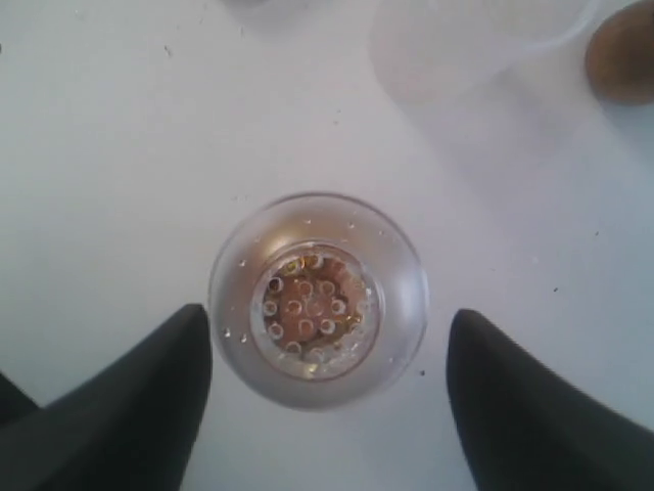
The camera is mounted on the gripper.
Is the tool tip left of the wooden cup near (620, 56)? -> Yes
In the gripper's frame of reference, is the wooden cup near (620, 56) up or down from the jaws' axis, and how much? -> Up: 5.8 cm
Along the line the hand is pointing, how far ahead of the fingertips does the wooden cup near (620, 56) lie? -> Approximately 27.3 cm
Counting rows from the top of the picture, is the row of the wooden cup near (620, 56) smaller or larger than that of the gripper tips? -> Smaller
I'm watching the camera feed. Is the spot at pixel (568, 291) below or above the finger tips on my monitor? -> Above
